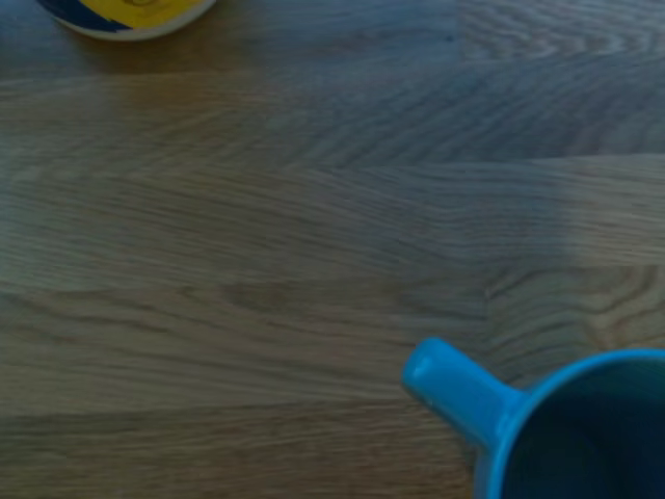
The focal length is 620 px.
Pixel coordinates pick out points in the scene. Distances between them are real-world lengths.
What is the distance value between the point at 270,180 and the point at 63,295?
0.330 feet

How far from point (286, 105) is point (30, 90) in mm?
118

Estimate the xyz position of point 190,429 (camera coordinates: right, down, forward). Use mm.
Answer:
(-61, 71, 253)

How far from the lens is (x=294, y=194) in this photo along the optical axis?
10.93 inches

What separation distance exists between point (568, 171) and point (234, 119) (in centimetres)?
15.2

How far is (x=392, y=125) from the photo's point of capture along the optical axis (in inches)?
11.20

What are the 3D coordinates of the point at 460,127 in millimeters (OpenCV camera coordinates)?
(54, -57, 284)

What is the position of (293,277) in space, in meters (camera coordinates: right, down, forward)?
(-0.021, 0.010, 0.268)

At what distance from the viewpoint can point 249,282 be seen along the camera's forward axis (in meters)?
0.268

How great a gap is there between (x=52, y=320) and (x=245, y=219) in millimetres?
91

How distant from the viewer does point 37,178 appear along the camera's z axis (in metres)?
0.279

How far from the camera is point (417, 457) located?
250 millimetres

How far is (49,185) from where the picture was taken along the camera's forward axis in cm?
27.9

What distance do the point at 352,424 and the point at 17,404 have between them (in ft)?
0.448

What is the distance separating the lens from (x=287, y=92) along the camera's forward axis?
11.43 inches

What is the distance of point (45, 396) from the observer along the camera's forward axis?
25.6cm

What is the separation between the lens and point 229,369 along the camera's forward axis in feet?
0.848
